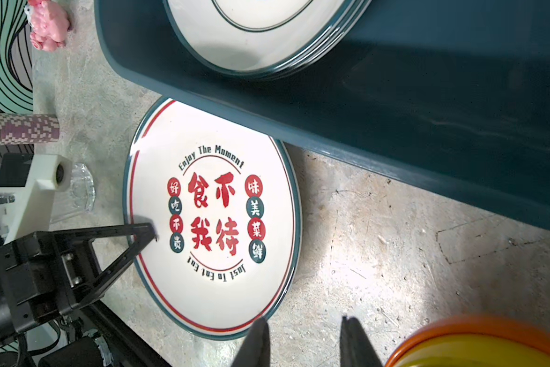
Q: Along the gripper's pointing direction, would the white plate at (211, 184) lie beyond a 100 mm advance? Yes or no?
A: yes
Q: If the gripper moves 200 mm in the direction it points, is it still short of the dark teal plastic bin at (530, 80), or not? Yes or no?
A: no
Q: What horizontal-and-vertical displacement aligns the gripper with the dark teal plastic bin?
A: 114 mm right and 47 mm up to line up with the dark teal plastic bin.
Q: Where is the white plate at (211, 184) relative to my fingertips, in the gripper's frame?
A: The hand-frame displacement from the fingertips to the white plate at (211, 184) is 78 mm left, 61 mm down and 178 mm forward.
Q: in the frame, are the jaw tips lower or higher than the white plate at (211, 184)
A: The jaw tips are lower in the frame.
